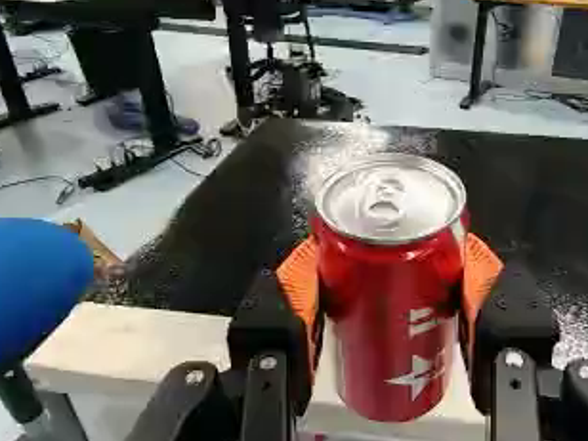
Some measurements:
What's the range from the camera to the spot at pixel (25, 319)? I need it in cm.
67.8
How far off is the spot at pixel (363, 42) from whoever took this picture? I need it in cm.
433.7
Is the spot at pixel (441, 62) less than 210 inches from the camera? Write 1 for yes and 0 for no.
1
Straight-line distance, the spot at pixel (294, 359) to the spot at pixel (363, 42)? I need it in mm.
4616
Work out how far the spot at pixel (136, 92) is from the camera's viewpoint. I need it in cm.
347.8
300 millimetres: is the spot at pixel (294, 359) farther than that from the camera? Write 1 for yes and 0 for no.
0
